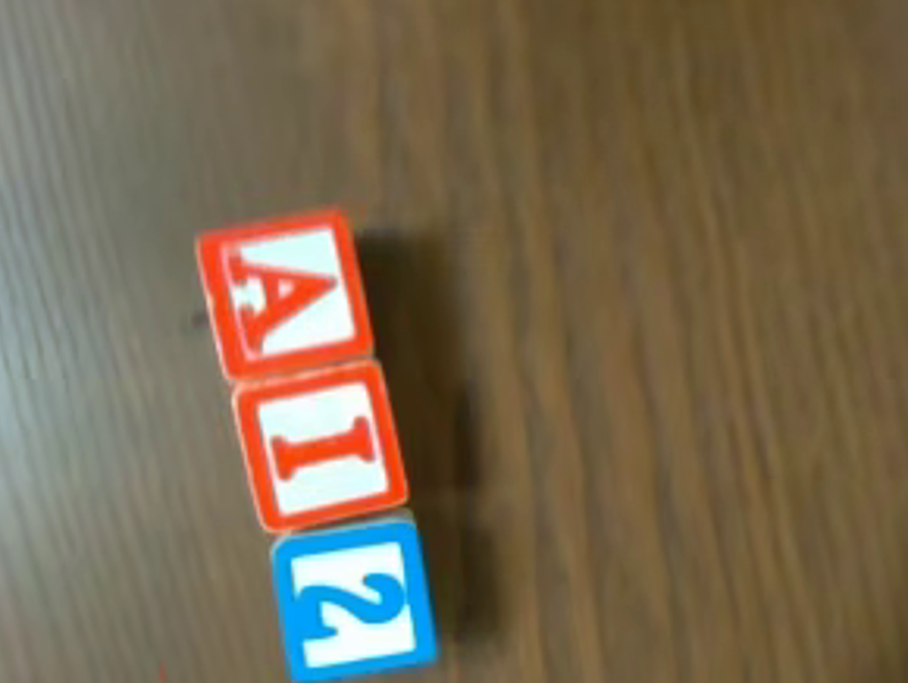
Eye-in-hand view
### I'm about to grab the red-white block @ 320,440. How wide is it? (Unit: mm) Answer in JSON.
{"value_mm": 29}

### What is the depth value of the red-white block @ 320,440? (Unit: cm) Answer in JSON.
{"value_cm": 20.0}

